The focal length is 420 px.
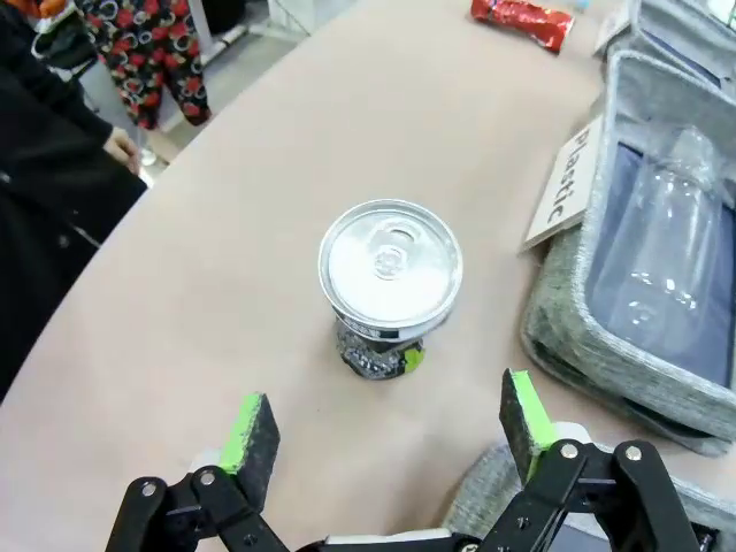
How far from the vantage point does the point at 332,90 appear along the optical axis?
14.51 inches

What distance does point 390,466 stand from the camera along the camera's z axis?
0.786ft

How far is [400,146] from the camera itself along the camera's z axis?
1.117ft

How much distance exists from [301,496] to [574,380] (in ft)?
0.632

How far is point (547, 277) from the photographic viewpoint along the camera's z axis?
0.848 ft

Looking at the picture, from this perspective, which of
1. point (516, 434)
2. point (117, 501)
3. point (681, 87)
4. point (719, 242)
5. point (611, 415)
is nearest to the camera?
point (516, 434)

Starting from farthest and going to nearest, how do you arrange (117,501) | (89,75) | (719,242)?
(89,75) → (719,242) → (117,501)

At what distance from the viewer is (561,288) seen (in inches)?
8.79

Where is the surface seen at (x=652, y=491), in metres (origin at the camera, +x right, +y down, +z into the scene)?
(0.063, 0.047, 0.069)

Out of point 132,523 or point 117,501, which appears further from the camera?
point 117,501

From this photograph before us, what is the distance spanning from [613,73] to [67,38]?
5.738 feet

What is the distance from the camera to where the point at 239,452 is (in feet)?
0.351

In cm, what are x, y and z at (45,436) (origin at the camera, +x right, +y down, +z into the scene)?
(-24.6, 11.7, 23.3)

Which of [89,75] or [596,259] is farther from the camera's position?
[89,75]

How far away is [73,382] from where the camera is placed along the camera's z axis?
253mm

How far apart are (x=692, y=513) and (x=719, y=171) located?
1.087 ft

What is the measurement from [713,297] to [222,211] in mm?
429

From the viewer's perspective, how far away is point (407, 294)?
152mm

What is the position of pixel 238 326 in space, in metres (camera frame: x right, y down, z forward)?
(-0.089, 0.030, 0.275)

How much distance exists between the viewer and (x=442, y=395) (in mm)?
258

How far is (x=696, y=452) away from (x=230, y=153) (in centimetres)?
46.2

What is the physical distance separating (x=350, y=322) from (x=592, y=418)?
205 mm
